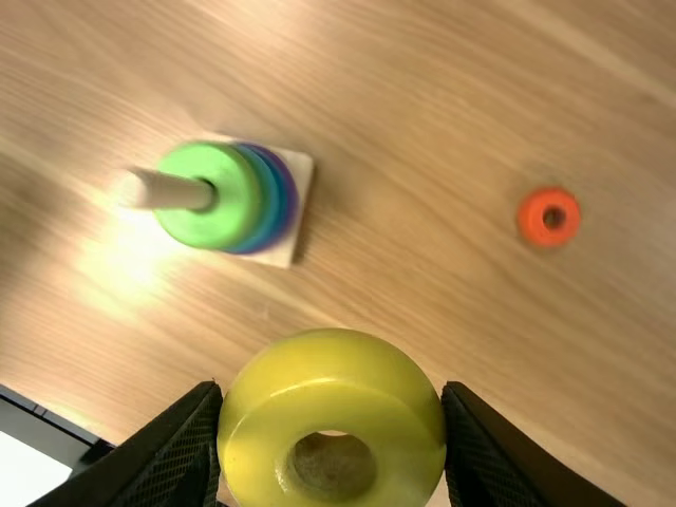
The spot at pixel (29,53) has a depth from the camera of 30.5 centimeters.
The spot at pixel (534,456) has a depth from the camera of 6.0 centimeters.
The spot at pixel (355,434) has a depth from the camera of 7.9 centimeters.
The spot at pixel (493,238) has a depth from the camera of 31.7 centimeters.
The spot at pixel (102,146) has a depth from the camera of 31.3 centimeters.
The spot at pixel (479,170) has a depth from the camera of 31.1 centimeters.
